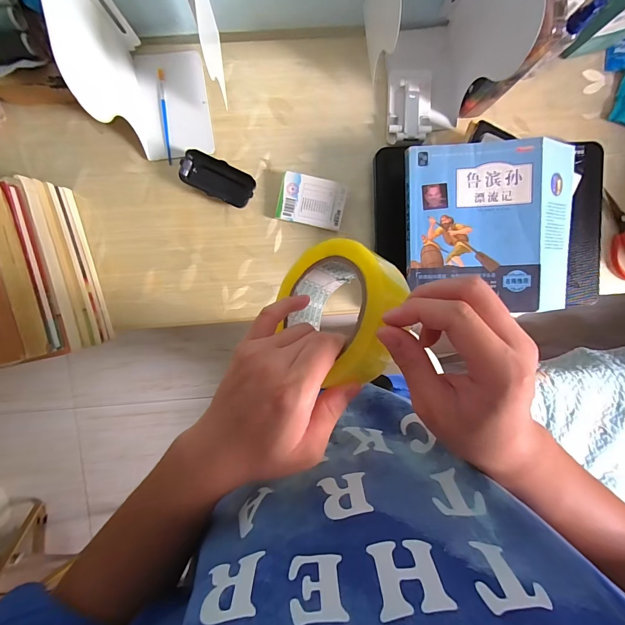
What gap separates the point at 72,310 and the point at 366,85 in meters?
0.545

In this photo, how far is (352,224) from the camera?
1.748ft

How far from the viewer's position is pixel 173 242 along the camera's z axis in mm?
522

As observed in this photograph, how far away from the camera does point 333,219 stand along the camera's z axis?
1.691 ft

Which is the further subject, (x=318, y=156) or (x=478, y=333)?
(x=318, y=156)

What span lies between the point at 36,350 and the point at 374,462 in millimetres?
411

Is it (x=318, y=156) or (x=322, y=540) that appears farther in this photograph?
(x=318, y=156)

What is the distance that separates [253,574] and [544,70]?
0.760 m

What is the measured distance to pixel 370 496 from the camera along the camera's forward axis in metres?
0.217

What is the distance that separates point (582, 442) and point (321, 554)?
0.917m

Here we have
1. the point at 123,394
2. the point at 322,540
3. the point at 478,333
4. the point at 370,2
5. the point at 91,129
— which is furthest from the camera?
the point at 123,394

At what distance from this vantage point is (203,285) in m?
0.536

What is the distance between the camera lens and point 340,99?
51.5cm

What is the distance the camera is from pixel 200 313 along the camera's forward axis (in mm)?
552

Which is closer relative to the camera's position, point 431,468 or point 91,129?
point 431,468

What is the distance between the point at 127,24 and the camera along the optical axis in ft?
1.431

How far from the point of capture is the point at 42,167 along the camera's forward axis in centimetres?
51.3

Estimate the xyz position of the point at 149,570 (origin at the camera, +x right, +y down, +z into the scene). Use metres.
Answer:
(-0.119, 0.189, 0.241)

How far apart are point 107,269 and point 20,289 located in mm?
138

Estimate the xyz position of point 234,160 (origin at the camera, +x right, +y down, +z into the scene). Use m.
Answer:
(-0.120, -0.234, 0.509)

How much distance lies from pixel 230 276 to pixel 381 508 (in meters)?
0.409

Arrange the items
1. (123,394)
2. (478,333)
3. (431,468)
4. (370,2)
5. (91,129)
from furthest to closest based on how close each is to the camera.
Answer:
(123,394)
(91,129)
(370,2)
(431,468)
(478,333)

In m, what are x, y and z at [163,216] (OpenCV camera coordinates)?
(-0.233, -0.151, 0.518)
